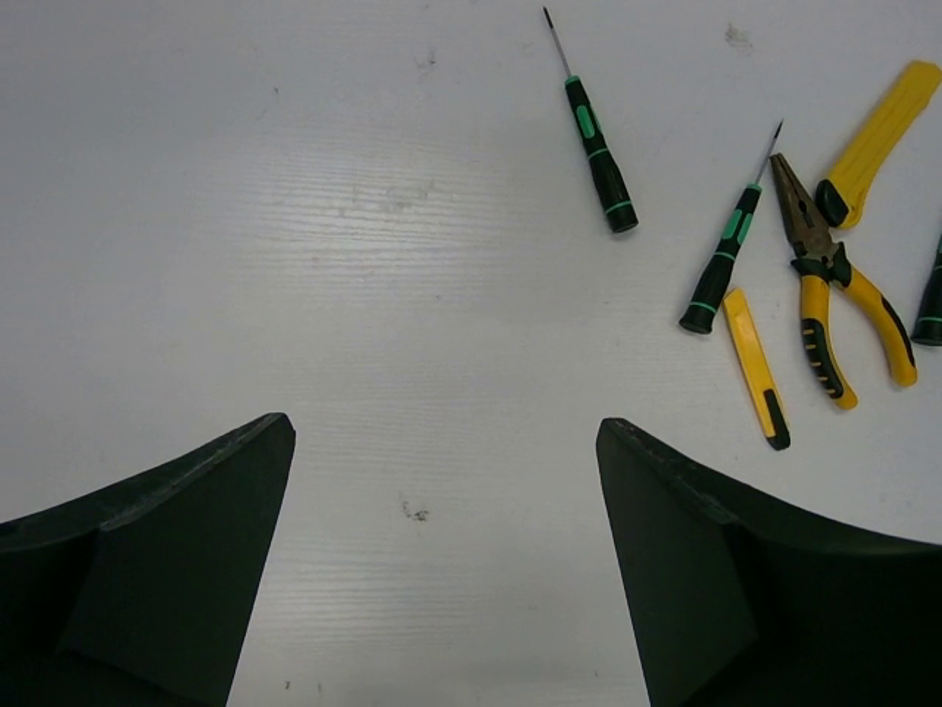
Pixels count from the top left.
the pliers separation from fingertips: 305 millimeters.
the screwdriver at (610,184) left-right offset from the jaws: 90 millimeters to the right.
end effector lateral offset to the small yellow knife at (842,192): 234 millimeters to the right.
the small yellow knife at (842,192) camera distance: 345 millimeters.
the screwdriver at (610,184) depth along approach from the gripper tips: 213 millimeters.
